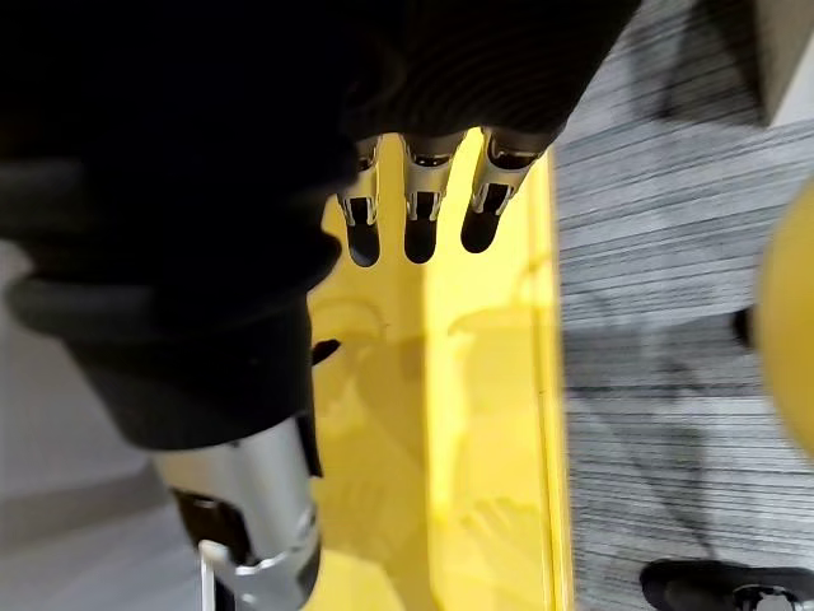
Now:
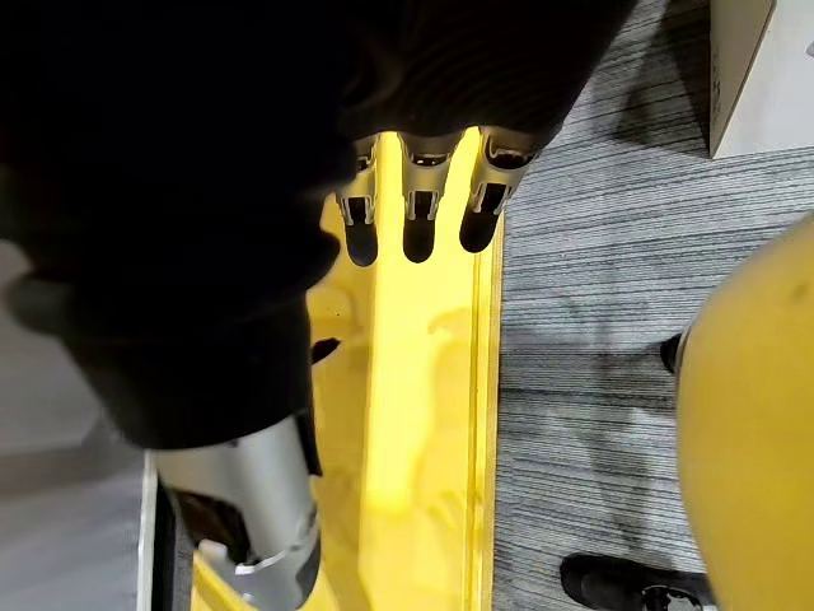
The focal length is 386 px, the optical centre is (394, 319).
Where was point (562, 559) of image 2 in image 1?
[642, 564]
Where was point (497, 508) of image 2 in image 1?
[569, 513]
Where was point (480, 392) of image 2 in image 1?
[545, 393]
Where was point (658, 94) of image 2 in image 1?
[702, 68]
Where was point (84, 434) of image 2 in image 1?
[140, 460]
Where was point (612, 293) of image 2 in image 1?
[672, 278]
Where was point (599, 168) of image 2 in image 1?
[646, 150]
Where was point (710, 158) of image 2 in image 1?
[767, 127]
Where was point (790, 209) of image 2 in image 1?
out of view
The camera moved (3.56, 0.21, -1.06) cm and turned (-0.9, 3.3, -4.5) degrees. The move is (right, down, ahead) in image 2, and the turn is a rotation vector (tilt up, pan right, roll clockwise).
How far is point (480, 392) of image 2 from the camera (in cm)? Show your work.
In image 1: (545, 393)
Lens distortion: small
Corrected for the turn = (545, 393) rotated by (0.9, -3.3, 4.5) degrees = (514, 396)
Shift in x = 514 - 480 = 34 px
Pixels from centre = 514 - 394 = 120 px
Depth = (focal length · move right - pixels from centre · move ahead) / shift = (386 · 3.56 - 120 · (-1.06)) / 34 = (1374.16 - (-127.2)) / 34 = 1501.36 / 34 = 44.2 cm
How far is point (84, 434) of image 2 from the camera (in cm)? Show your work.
In image 1: (140, 460)
Lens distortion: small
Corrected for the turn = (140, 460) rotated by (0.9, -3.3, 4.5) degrees = (98, 437)
Shift in x = 98 - 84 = 14 px
Pixels from centre = 98 - 394 = -296 px
Depth = (focal length · move right - pixels from centre · move ahead) / shift = (386 · 3.56 - (-296) · (-1.06)) / 14 = (1374.16 - 313.76) / 14 = 1060.4 / 14 = 75.7 cm
